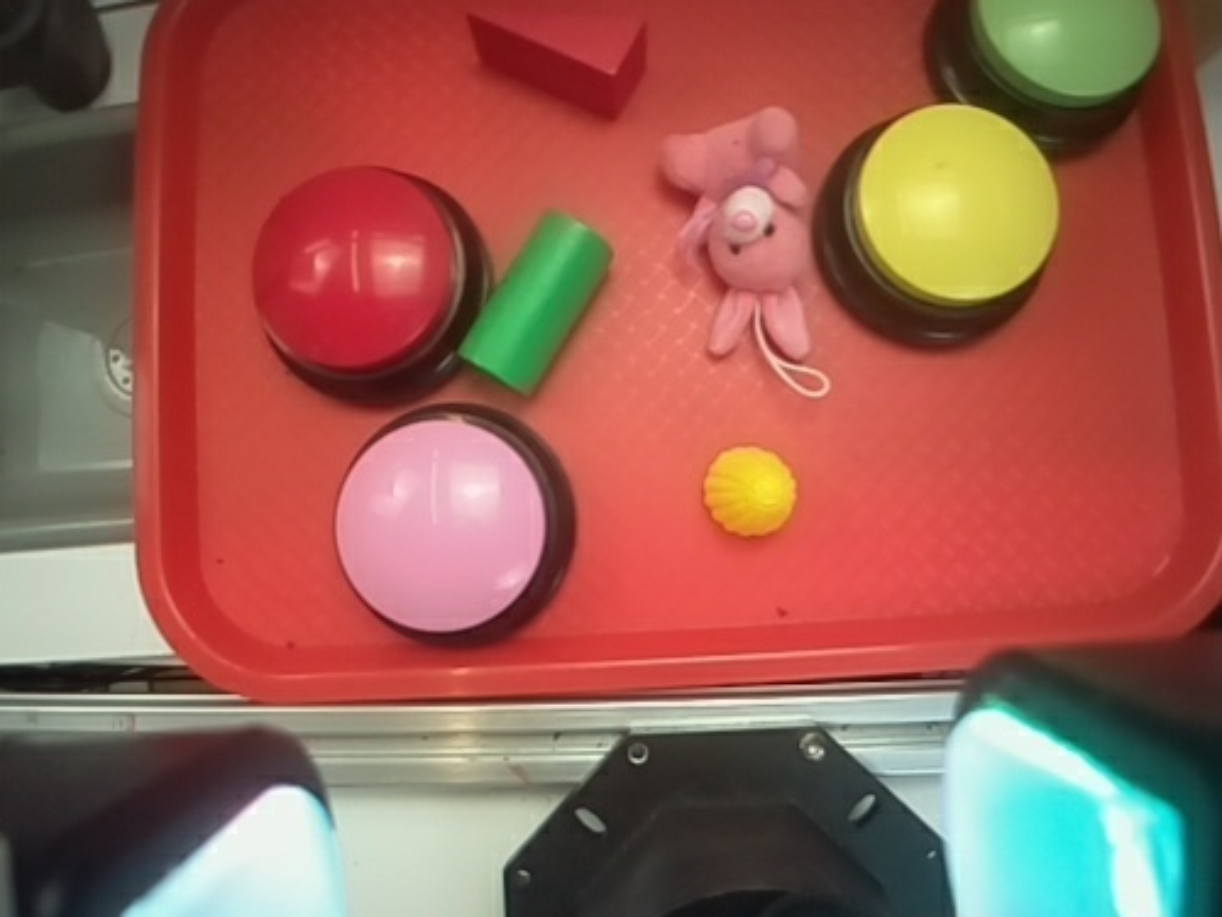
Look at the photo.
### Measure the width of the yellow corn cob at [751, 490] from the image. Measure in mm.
about 32 mm

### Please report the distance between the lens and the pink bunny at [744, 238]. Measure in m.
about 0.275 m

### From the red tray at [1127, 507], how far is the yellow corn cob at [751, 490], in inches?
about 5.9 in

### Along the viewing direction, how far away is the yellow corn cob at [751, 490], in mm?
about 285 mm

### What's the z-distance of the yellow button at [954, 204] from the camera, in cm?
about 27.1 cm

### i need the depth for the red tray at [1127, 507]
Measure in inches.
about 12.0 in

